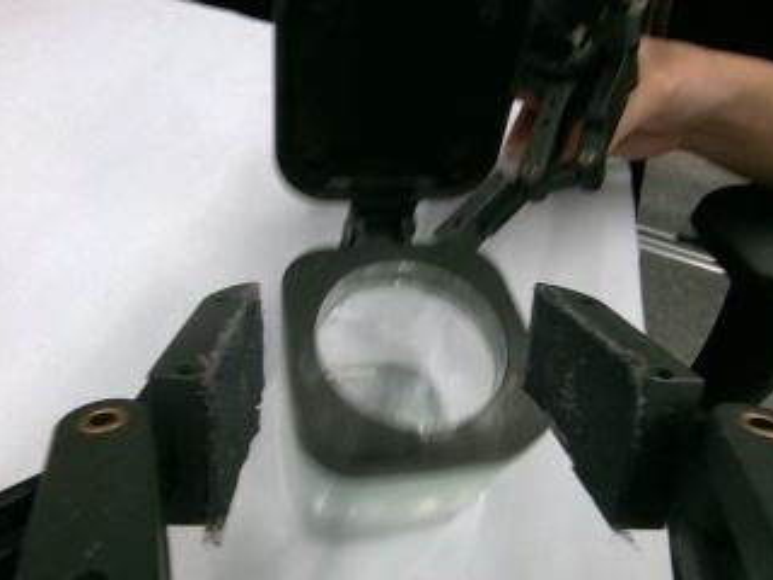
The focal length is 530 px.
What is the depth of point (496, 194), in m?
0.222
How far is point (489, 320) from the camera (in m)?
0.164
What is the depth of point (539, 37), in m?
0.221
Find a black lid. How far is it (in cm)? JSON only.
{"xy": [394, 66], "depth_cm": 14.9}
